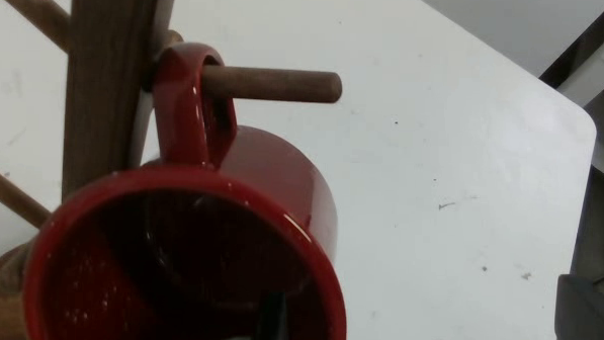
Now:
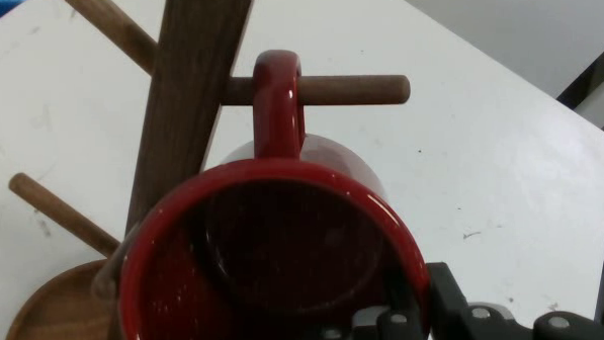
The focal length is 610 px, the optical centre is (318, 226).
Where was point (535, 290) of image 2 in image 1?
[508, 261]
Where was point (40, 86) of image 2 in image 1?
[12, 51]
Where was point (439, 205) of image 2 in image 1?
[415, 177]
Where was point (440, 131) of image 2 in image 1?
[417, 103]
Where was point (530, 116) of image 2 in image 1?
[508, 91]
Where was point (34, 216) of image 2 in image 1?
hidden
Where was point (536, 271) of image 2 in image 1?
[509, 242]
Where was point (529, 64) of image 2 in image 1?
[511, 42]
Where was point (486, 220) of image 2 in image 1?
[461, 191]
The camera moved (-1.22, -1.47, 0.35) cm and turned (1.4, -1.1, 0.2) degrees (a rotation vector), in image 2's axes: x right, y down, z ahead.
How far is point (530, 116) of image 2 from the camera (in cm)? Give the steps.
Same point in image 1: (508, 91)
Lens distortion: small
Without the rotation = (508, 91) rotated by (-1.4, 1.1, -0.2) degrees = (519, 105)
Disparity in x = 519 - 530 = -11 px
Pixels from centre = 519 - 318 = 201 px
Depth = (focal length × move right - pixels from centre × move ahead) / disparity = (610 × (-1.22) - 201 × 0.35) / (-11) = (-744.2 - 70.35) / (-11) = -814.55 / (-11) = 74.0 cm
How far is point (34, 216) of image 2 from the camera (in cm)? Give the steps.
Same point in image 1: hidden, so can't triangulate
Depth by eye ≈ 45.4 cm
